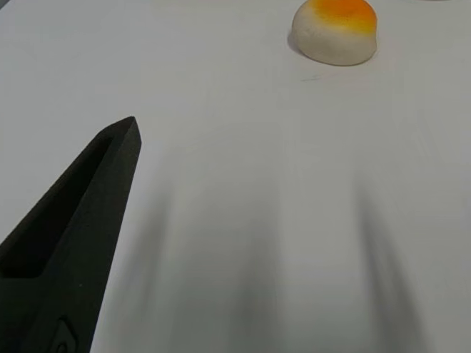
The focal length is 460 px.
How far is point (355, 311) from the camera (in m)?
0.195
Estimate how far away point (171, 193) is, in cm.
24.8
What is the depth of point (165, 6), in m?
0.423
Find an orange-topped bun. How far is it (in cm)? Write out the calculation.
Location: (332, 28)
Endpoints: (292, 28), (375, 28)
Size in pixels = 375 - 292 = 83 px
Real size ≈ 6.1 cm
Distance from the camera = focal length * real size / size in pixels = 460 * 6.1 / 83 = 33.8 cm
